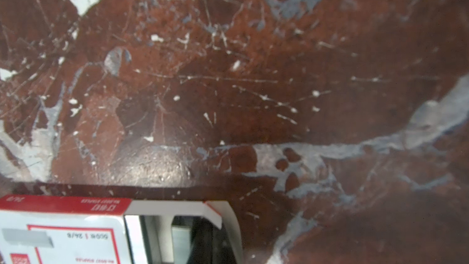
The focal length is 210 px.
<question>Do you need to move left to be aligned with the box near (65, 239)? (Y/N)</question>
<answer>Y</answer>
